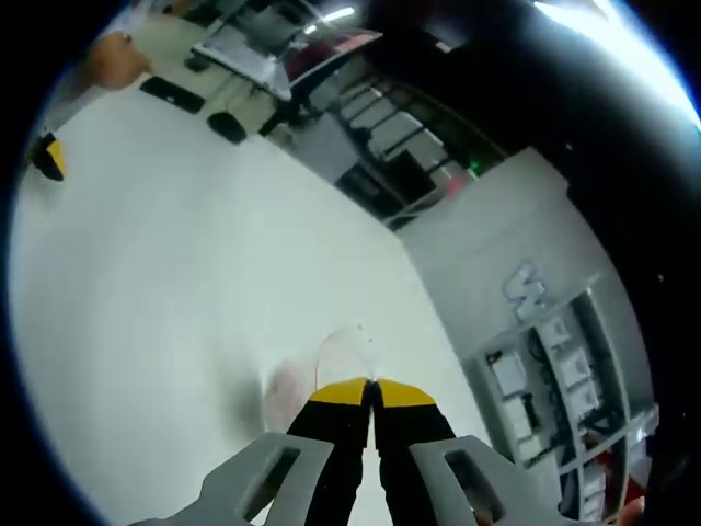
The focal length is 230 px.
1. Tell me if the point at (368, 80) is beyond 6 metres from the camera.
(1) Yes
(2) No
(2) No
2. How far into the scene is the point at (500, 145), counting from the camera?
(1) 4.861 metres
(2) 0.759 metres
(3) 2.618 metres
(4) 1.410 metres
(3) 2.618 metres
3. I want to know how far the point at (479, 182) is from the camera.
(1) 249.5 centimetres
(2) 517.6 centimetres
(1) 249.5 centimetres
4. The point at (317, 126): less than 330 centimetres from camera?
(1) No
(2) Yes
(2) Yes
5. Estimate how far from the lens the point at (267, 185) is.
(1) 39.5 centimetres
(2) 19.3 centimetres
(1) 39.5 centimetres
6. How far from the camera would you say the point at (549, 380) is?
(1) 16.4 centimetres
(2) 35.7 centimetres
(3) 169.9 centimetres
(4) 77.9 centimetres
(3) 169.9 centimetres
